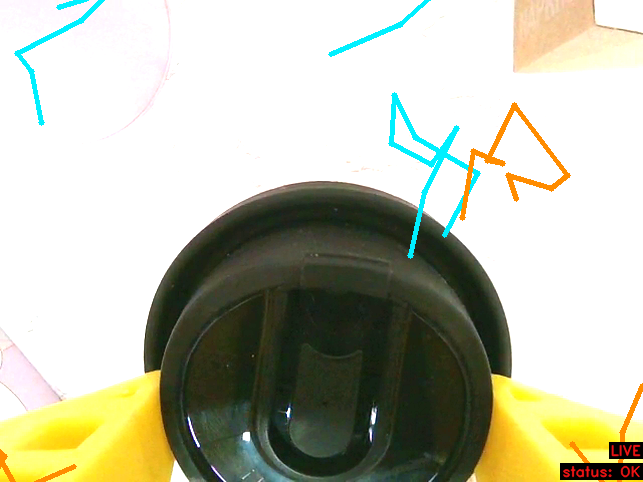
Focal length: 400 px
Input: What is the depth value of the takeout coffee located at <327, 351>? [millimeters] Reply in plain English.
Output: Its depth is about 80 millimetres.
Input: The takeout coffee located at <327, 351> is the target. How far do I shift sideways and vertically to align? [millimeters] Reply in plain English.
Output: Roughly 1 millimetre to the right and 18 millimetres up.
